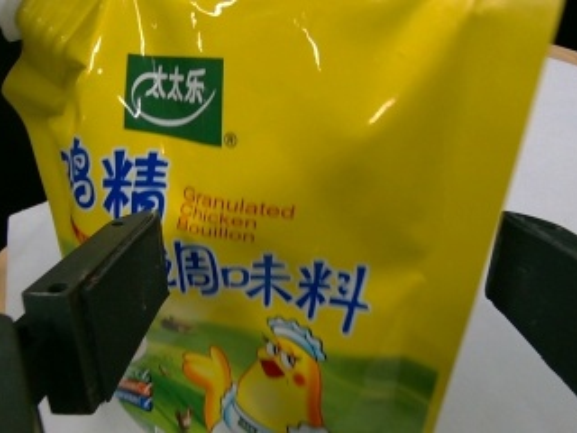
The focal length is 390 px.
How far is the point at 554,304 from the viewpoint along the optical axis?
0.08m

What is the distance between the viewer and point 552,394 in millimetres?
169

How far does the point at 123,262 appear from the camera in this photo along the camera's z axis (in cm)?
7.6

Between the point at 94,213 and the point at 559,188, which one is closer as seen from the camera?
the point at 94,213

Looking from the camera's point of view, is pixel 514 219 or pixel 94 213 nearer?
pixel 514 219

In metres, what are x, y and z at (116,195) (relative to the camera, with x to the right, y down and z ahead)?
(-0.045, -0.005, 0.103)

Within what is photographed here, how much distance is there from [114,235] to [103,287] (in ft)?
0.05

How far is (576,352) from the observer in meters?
0.07

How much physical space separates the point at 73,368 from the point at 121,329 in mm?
12

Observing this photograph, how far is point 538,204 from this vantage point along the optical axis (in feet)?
0.80

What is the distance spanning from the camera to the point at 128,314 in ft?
0.26

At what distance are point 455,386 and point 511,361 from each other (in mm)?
30

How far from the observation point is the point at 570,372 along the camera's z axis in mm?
72

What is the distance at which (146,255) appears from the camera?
86 mm

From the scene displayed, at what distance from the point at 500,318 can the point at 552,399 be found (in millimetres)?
41

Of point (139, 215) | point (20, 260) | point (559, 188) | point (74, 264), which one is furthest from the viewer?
point (20, 260)

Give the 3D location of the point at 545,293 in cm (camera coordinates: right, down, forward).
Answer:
(5.2, 1.5, 7.8)
